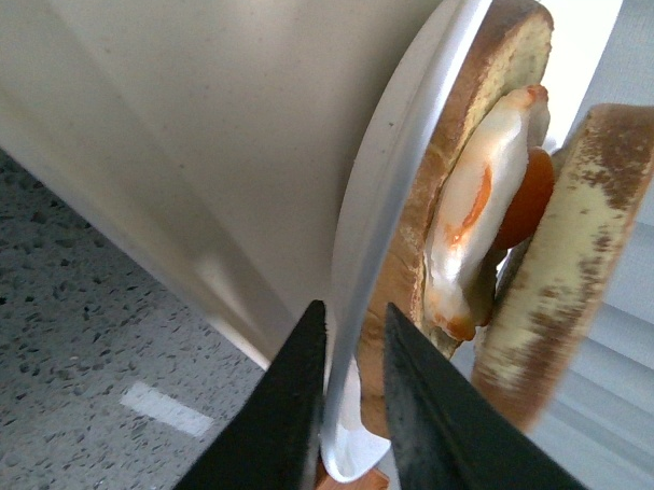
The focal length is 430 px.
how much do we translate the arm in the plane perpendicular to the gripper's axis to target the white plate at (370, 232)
3 millimeters to the right and 28 millimeters up to line up with the white plate at (370, 232).
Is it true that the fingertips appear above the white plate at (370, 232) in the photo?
No.
